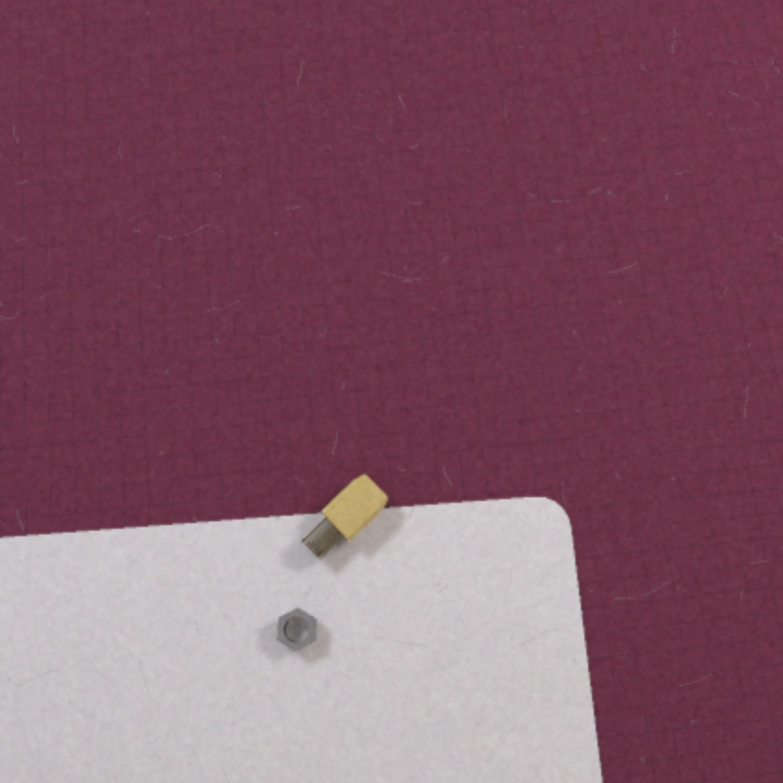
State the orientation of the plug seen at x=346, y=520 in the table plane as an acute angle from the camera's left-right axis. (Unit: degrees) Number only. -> 45
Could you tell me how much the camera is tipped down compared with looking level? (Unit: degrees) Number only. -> 75
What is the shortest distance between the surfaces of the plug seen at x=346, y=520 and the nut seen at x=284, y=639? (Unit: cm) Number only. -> 2.2
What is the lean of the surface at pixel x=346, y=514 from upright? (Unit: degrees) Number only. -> 90
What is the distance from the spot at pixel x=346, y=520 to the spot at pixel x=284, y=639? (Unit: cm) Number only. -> 5.6
